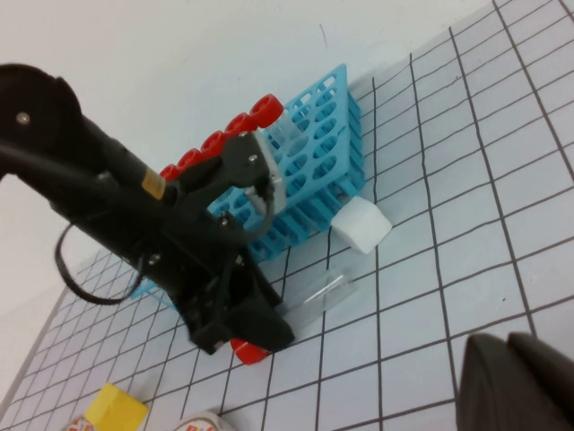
Input: How far is the yellow block at (117, 409) from me, looking through this camera?
Output: 0.460 m
Input: Camera distance of the loose tube at (318, 294)?
Output: 0.422 m
Input: What's the depth to the white block at (360, 225)?
Output: 0.407 m
Input: Out of point (223, 267) and point (48, 283), which one is the farther away?
Output: Point (48, 283)
